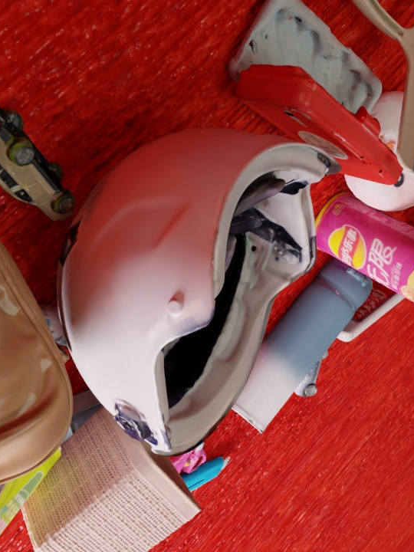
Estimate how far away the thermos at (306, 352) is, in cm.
80.4
